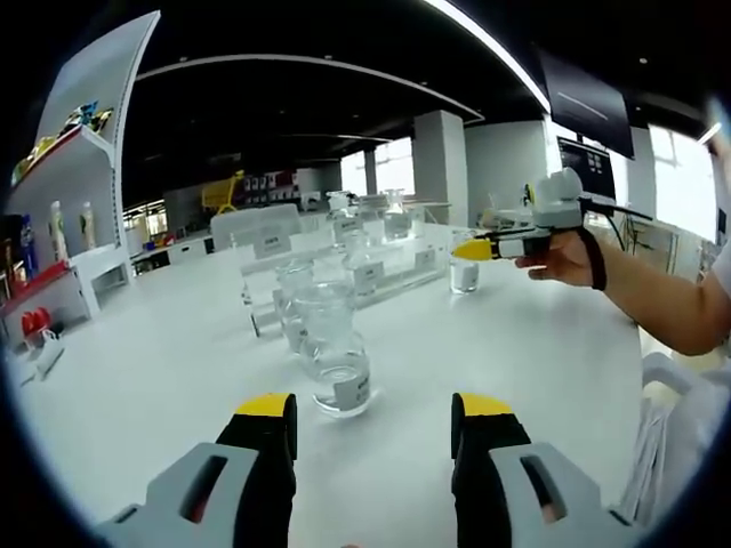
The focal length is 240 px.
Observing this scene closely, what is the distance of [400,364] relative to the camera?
0.672ft

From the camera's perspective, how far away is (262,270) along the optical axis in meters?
0.28

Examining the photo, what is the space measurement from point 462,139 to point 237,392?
4.82 m

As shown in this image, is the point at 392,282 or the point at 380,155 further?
the point at 380,155

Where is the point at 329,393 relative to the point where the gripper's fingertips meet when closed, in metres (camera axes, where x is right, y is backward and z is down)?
(-0.026, -0.018, 0.025)

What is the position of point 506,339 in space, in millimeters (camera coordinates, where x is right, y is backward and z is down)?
(140, -220, 65)

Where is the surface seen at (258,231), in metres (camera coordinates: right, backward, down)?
(-0.149, -0.286, -0.060)

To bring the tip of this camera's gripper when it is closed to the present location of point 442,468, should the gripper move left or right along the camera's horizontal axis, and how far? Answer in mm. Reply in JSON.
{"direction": "right", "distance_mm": 43}

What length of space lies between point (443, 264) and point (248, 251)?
1.062 ft

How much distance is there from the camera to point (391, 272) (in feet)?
1.19

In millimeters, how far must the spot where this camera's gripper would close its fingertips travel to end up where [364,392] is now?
39

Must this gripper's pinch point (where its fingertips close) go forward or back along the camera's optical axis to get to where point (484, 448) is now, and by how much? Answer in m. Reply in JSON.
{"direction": "back", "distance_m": 0.066}

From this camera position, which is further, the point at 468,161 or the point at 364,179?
the point at 364,179

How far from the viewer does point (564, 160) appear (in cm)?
61.8

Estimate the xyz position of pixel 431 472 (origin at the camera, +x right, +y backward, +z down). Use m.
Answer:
(0.034, -0.103, 0.112)

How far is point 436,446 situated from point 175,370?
26.5 cm

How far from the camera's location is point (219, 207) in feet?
6.84

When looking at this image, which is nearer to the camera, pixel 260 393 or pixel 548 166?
pixel 260 393

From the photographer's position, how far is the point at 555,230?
0.748ft

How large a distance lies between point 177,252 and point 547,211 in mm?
2497

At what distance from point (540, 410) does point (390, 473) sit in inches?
4.61

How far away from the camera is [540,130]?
3089 millimetres

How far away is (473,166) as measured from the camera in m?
4.51

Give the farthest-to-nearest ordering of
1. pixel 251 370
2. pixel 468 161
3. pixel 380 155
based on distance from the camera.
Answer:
pixel 380 155, pixel 468 161, pixel 251 370

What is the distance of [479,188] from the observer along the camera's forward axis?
4567mm

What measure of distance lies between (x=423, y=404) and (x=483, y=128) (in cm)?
557.1

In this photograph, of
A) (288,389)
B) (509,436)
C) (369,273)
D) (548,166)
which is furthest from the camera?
(548,166)
